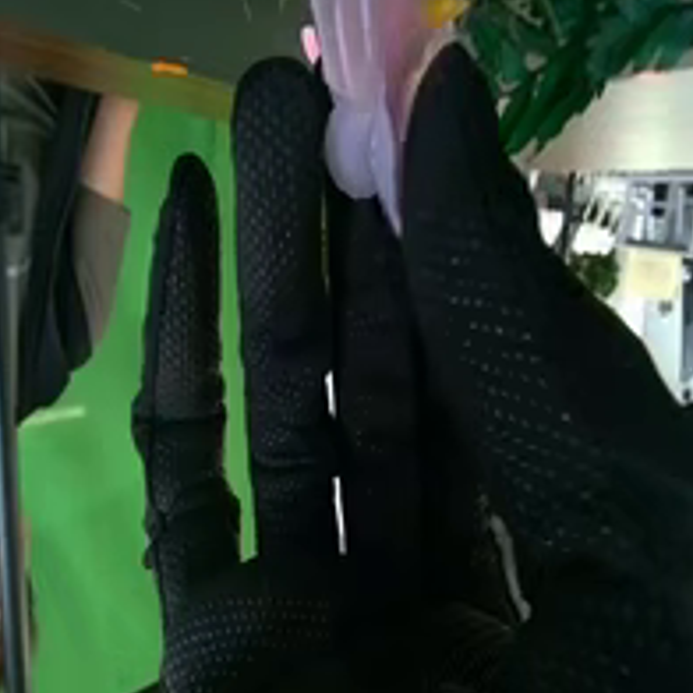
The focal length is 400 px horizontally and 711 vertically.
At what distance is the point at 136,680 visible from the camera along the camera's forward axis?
1307 millimetres

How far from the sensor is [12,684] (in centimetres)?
34.0

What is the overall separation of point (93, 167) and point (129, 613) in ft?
3.122

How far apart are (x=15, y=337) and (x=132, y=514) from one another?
72.5 centimetres

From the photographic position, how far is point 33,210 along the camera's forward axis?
0.602 meters

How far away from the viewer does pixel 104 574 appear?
121.4 centimetres

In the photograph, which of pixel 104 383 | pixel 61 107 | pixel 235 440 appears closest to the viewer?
pixel 61 107

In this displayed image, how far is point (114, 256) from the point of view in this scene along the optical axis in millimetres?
728

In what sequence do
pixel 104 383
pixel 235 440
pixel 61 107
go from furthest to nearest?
pixel 235 440 > pixel 104 383 > pixel 61 107

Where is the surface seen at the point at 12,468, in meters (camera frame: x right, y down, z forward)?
(-0.291, 0.060, 0.333)

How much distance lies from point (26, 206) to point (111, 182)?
129 mm

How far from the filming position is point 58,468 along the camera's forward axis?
3.631ft

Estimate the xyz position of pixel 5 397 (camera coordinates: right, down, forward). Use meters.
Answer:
(-0.287, 0.024, 0.322)

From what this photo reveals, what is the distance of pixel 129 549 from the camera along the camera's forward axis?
4.117 ft

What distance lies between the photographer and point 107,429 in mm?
1182

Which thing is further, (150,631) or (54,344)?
(150,631)

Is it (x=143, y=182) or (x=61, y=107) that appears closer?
(x=61, y=107)

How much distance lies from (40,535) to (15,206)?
1063 mm

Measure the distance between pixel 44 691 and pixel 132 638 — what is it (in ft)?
0.801

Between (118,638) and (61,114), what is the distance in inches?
40.82

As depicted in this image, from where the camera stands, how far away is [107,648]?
1242mm

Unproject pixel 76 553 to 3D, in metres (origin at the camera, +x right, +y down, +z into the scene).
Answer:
(-0.816, 0.351, 1.159)
